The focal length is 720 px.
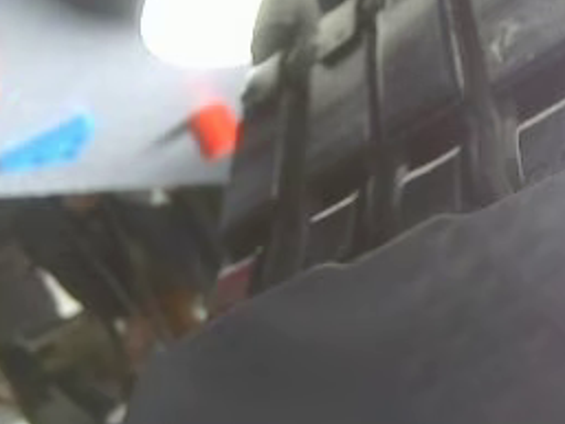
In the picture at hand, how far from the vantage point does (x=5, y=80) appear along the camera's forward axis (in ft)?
0.939

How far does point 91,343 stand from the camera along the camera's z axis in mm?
2442

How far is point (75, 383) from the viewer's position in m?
2.442

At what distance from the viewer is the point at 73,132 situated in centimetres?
38.4

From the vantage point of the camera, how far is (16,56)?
10.59 inches
